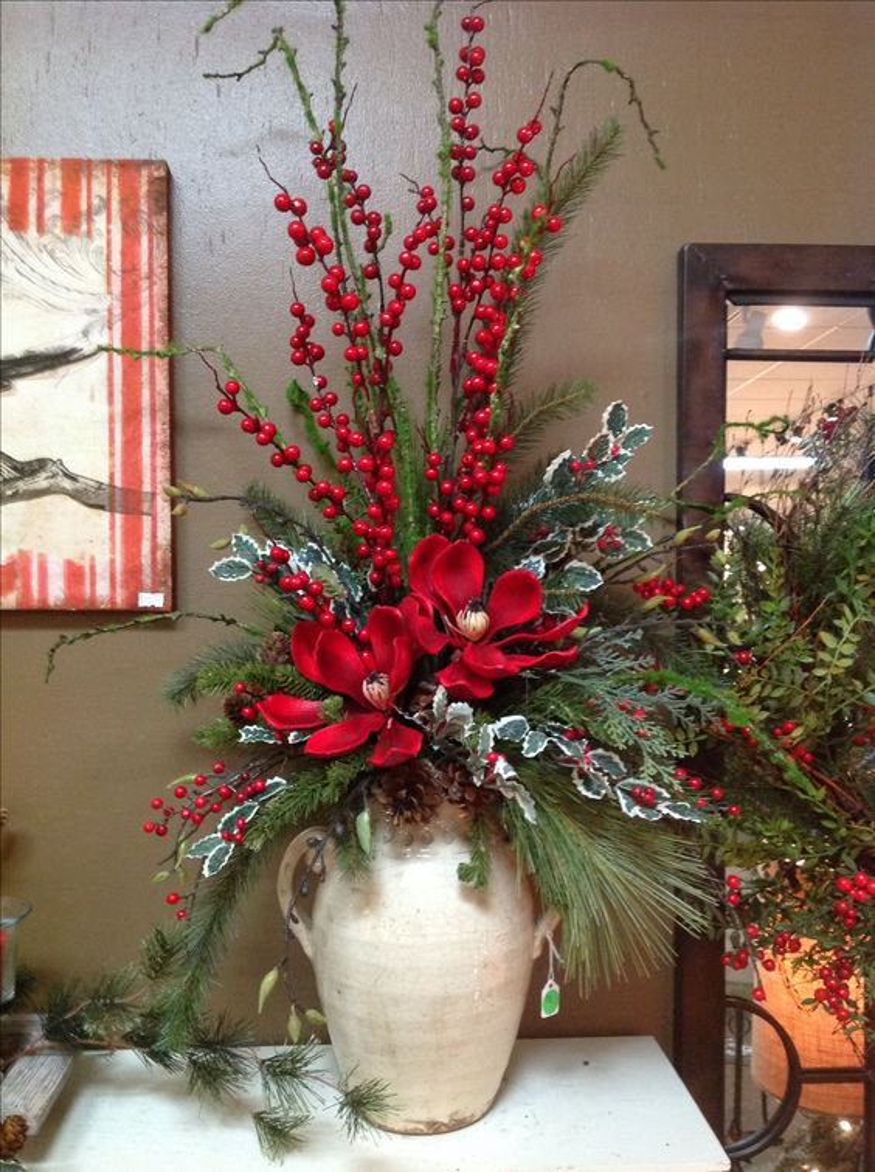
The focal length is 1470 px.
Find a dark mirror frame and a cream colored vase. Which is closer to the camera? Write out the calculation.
Dark mirror frame: at (706, 486), depth ≈ 184.4 cm
Cream colored vase: at (421, 969), depth ≈ 154.2 cm
Comparison: 154.2 < 184.4
Closer to the camera: cream colored vase
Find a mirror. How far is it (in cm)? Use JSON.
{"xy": [756, 387], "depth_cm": 186.8}
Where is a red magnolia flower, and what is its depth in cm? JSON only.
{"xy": [483, 617], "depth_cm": 155.1}
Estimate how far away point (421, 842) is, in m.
1.566
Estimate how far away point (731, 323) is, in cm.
186.5
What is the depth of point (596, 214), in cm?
187.8
